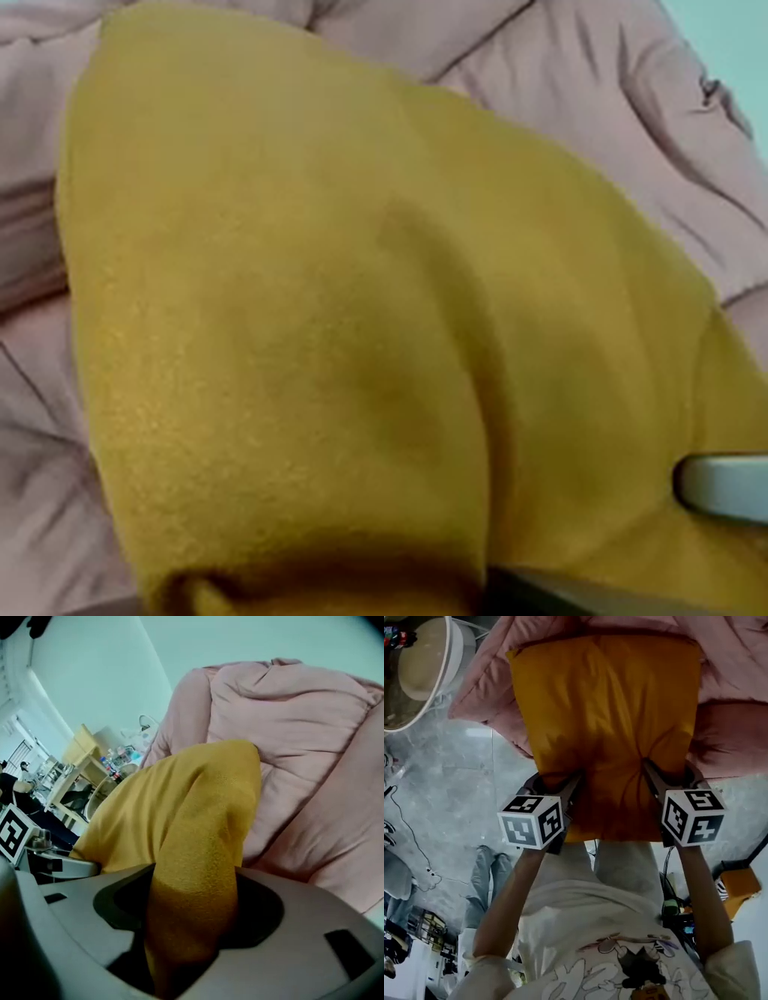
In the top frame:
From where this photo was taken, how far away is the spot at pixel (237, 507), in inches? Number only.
2.4
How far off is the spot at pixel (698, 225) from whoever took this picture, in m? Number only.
0.386
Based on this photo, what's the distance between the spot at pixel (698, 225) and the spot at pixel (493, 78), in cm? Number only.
23.9
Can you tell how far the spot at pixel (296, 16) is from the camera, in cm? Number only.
31.2
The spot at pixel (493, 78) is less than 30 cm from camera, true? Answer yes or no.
no
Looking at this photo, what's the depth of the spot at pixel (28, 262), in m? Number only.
0.237
